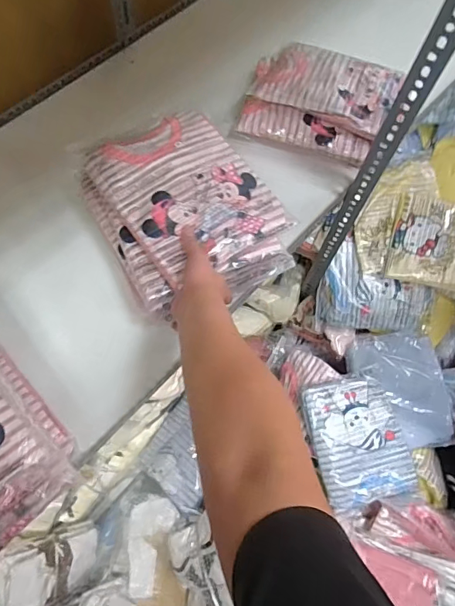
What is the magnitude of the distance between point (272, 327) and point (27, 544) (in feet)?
2.562

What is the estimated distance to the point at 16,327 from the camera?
2.279ft

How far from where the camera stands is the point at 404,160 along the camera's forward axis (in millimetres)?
1094

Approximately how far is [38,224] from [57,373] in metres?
0.273

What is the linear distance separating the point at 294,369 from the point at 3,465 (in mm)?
700

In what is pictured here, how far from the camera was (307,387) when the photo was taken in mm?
1015

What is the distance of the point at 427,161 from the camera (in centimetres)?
109.6

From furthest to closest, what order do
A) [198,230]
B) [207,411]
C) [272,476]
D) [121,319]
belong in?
[121,319] → [198,230] → [207,411] → [272,476]

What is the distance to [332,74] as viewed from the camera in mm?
802

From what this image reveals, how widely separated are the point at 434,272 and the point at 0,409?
37.43 inches

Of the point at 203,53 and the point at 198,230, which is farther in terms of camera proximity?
the point at 203,53

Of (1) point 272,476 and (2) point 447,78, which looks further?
(2) point 447,78

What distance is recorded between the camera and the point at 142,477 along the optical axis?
116.6 cm

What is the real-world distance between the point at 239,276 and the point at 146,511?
697 millimetres

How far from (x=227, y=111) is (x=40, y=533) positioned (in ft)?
3.327

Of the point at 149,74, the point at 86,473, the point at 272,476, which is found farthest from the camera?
the point at 86,473

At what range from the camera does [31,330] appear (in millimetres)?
701

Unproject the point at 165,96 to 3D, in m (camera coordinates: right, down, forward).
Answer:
(-0.124, -0.410, 0.847)

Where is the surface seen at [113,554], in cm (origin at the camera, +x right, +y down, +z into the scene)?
(-27.3, 60.3, 101.9)

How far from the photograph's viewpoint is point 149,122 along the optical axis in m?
0.714

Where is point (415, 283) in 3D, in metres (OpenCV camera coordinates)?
(0.462, -0.047, 1.047)

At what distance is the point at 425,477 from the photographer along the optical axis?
989 mm
